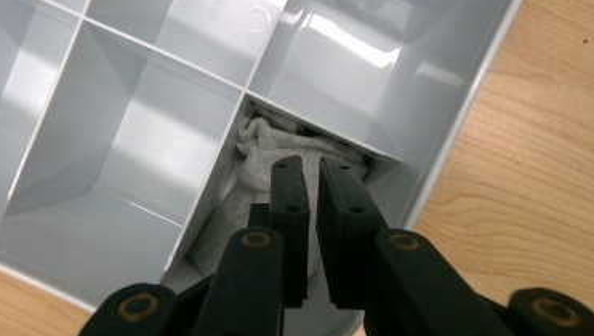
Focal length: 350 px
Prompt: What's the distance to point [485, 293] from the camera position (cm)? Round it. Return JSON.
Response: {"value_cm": 18}

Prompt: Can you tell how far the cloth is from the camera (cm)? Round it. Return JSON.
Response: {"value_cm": 13}

